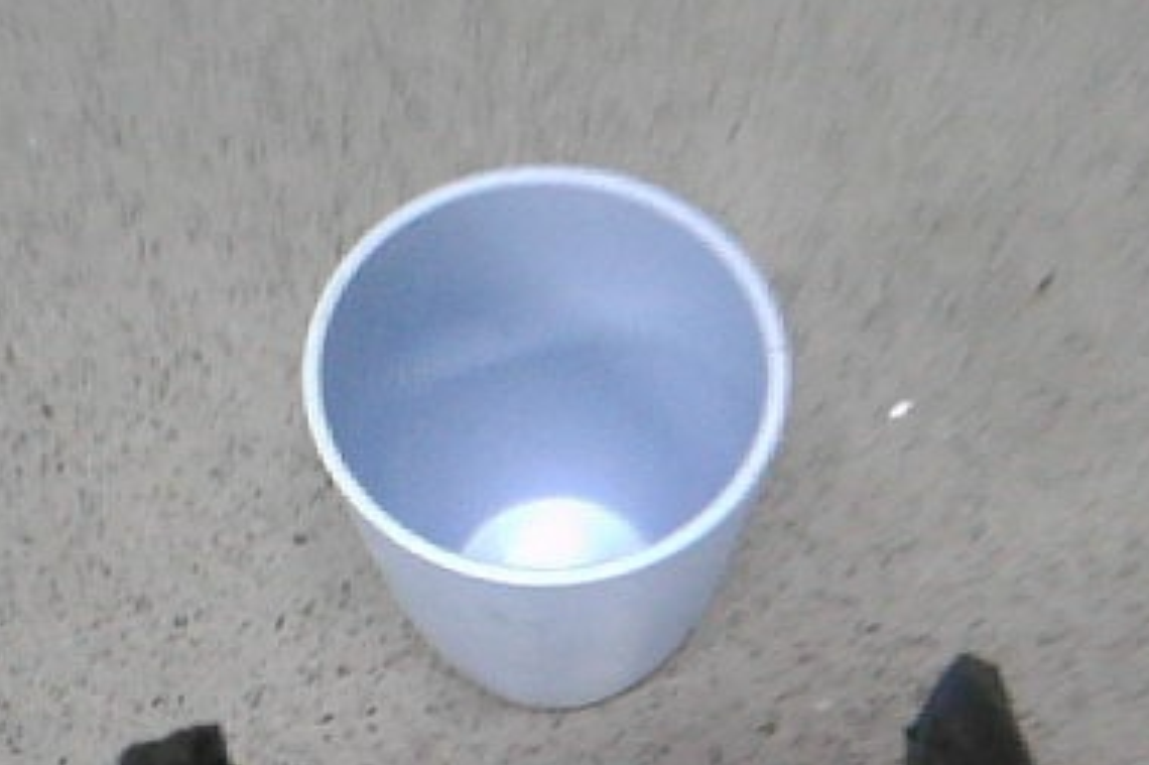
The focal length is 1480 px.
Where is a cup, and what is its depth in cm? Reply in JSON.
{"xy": [548, 376], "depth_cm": 30.7}
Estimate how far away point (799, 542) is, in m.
0.34
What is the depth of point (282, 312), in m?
0.37
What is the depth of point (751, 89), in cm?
40.4
